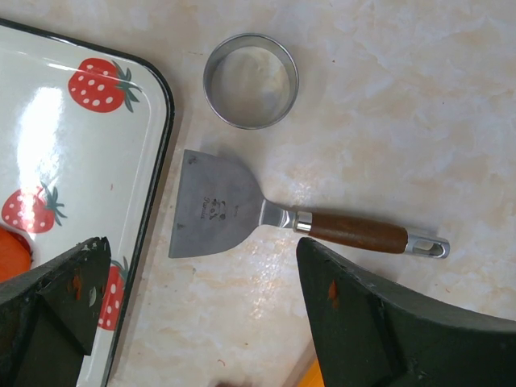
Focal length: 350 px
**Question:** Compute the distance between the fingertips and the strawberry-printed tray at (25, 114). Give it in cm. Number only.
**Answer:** 25.1

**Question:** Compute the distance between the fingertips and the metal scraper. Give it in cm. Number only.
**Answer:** 14.8

